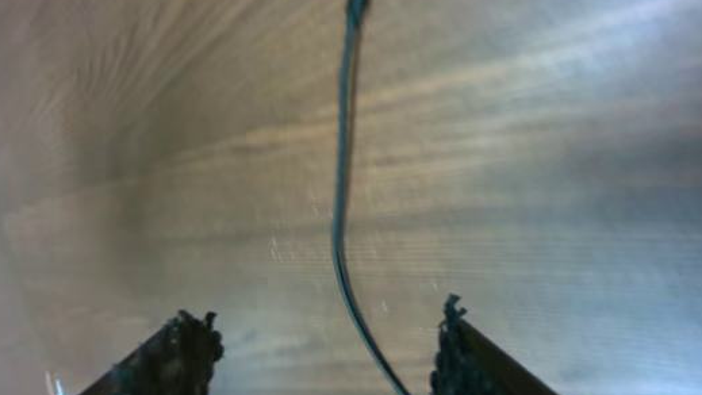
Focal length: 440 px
- Report the depth value at pixel (46, 111).
- 51.9cm.
- Is pixel (391, 160) less than 40cm from the camera? Return a boolean.
- True
- please estimate depth for pixel (438, 65)
- 22.3cm.
- Please report the distance between the lens and pixel (305, 394).
- 36.5cm.
- Given pixel (453, 129) and pixel (259, 254), return the one closer to the camera.
- Pixel (453, 129).
- How far is pixel (532, 195) from me, looking through this camera?
- 21.6cm.
